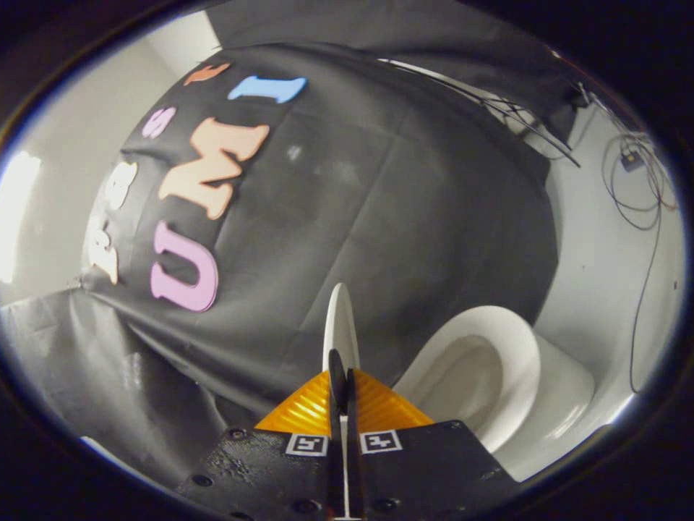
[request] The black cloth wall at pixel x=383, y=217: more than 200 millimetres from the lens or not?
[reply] yes
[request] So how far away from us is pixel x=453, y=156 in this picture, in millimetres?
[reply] 513 millimetres.
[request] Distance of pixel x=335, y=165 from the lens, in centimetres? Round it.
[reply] The camera is 56 centimetres from pixel x=335, y=165.
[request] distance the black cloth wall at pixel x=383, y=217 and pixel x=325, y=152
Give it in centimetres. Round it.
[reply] Estimated: 26 centimetres.
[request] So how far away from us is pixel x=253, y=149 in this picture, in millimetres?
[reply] Maybe 580 millimetres.
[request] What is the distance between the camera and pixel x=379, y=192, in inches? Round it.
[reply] It's roughly 22 inches from the lens.
